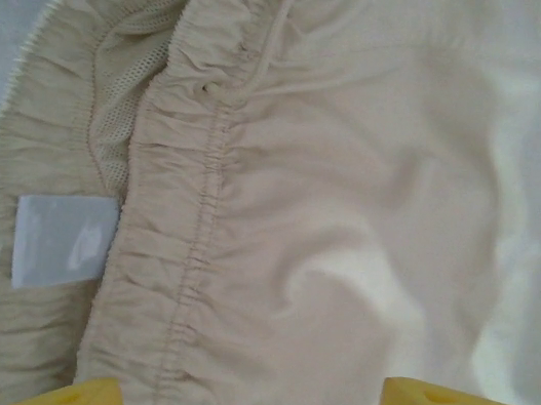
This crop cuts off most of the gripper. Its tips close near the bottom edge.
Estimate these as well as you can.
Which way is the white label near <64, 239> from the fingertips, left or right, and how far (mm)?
Left by 80 mm.
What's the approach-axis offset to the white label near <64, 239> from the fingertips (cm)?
8.9 cm.
